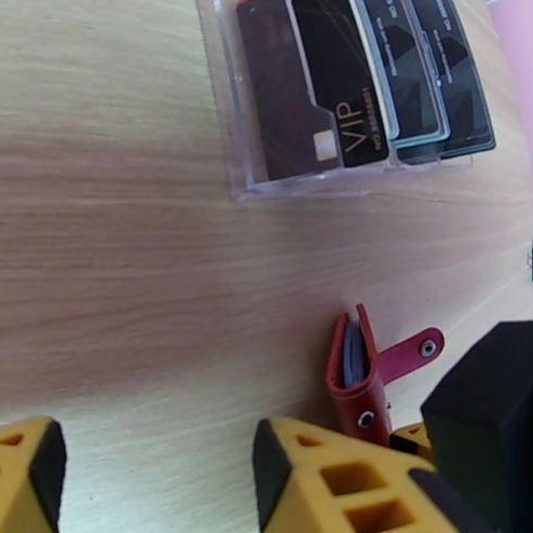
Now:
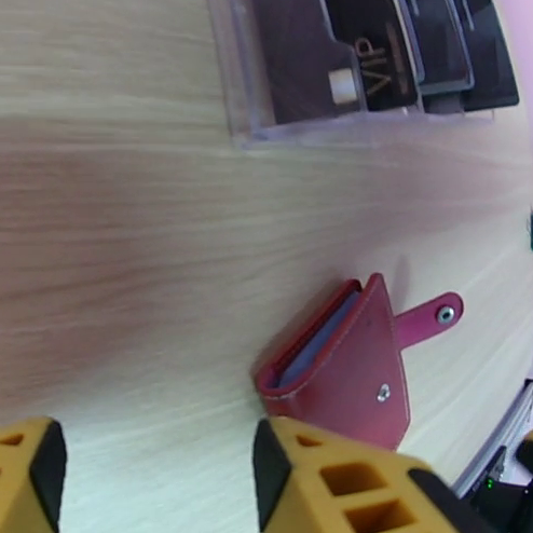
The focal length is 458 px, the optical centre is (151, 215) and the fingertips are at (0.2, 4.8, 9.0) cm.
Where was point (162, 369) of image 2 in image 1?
[169, 387]
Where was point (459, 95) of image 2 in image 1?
[435, 145]
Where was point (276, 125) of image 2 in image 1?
[269, 181]
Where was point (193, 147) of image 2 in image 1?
[197, 200]
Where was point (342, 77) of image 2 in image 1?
[325, 137]
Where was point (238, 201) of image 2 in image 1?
[236, 246]
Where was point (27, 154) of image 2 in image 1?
[58, 206]
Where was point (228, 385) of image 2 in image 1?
[226, 403]
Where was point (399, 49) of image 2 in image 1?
[374, 110]
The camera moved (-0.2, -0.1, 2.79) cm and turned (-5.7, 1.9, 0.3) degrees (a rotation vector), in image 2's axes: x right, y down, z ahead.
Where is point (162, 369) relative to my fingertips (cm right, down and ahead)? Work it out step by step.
Match in image 1: (169, 387)
Lens distortion: too large to triangulate
Estimated depth ~ 13.7 cm
Right of the camera ~ 0.3 cm
Down from the camera ~ 4.8 cm
From the fingertips = (right, down, depth) - fingertips = (0.3, 4.8, 13.7) - (0.2, 4.8, 9.0) = (0.1, 0.0, 4.7) cm
Is that point where the fingertips would close? no
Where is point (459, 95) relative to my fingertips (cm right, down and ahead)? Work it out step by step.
Match in image 1: (435, 145)
Lens distortion: too large to triangulate
Estimated depth ~ 14.8 cm
Right of the camera ~ 12.6 cm
Down from the camera ~ -4.9 cm
From the fingertips = (right, down, depth) - fingertips = (12.6, -4.9, 14.8) - (0.2, 4.8, 9.0) = (12.4, -9.7, 5.8) cm
Is that point where the fingertips would close? no
